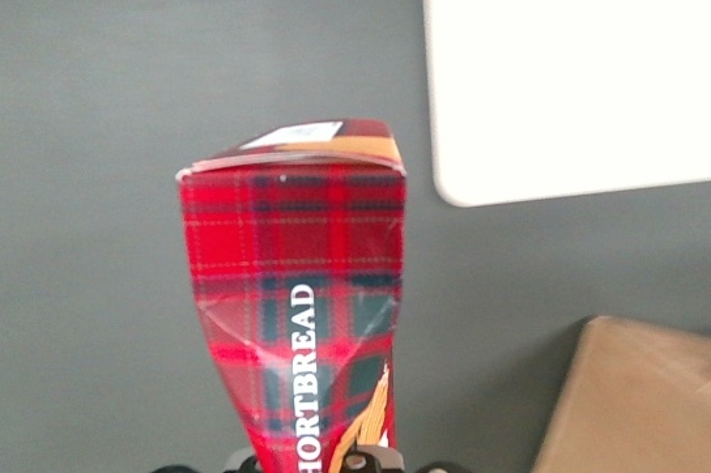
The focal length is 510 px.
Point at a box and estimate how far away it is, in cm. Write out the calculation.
Position in the image: (293, 314)
Opposite edges: (212, 356), (394, 329)
Apparent size = √((394 - 212)² + (356 - 329)²) = 184 px
Real size ≈ 3.3 cm
Depth = focal length · real size / apparent size = 510 · 3.3 / 184 = 9.1 cm
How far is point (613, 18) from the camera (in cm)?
49.4
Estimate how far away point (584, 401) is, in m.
0.561
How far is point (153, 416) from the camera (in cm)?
58.2
